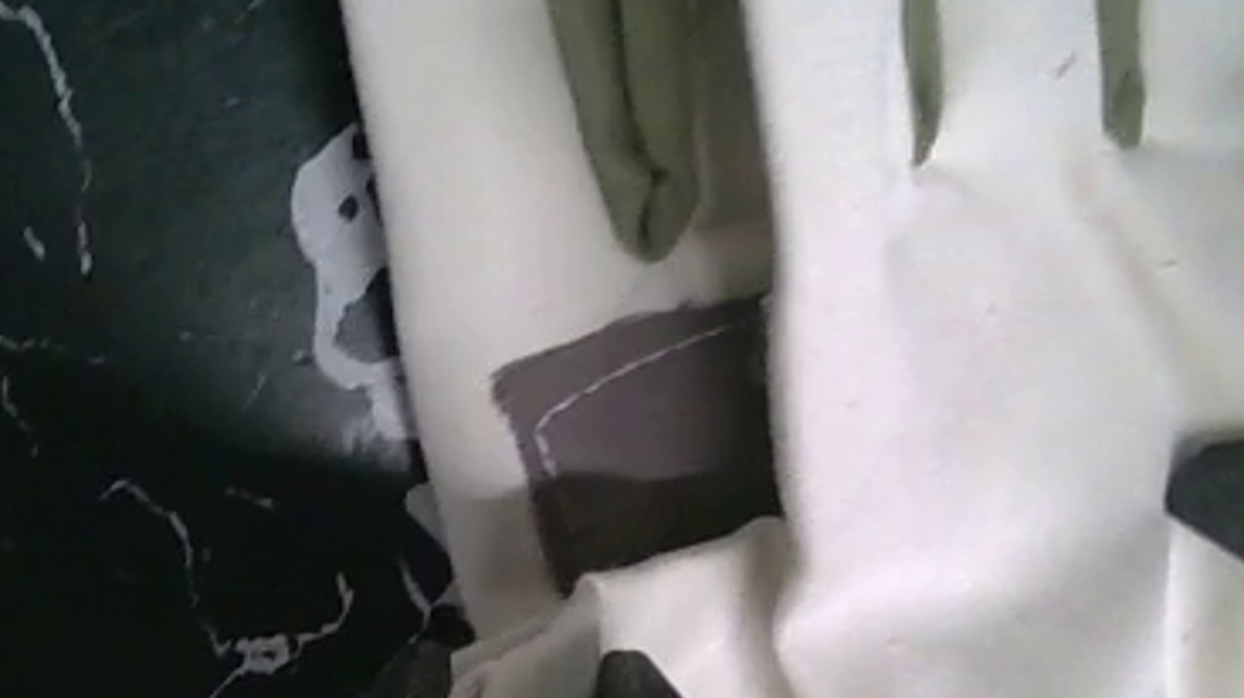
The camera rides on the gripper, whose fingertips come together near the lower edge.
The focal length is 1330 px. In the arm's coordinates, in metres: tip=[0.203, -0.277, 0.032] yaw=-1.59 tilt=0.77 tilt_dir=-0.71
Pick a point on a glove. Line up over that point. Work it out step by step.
Glove: pixel (1184, 15)
Where the gripper would land: (523, 676)
Error right in the picture ≈ 0.095 m
Error up in the picture ≈ 0.072 m
Picture right, in the arm's axes = (cos(yaw), sin(yaw)) = (cos(-1.59), sin(-1.59)) = (-0.019, -1.000)
Picture up, in the arm's axes = (-sin(yaw), cos(yaw)) = (1.000, -0.019)
Move = error right × picture right + error up × picture up = 0.095 × (-0.019, -1.000) + 0.072 × (1.000, -0.019) = (0.070, -0.096) m
Target = tip + move = (0.203, -0.277) + (0.070, -0.096) = (0.273, -0.373) m
Length of the move = √(0.070² + (-0.096)²) = 0.119 m
Already lined up (within 0.02 m)? 0.119 ≥ 0.02, so no
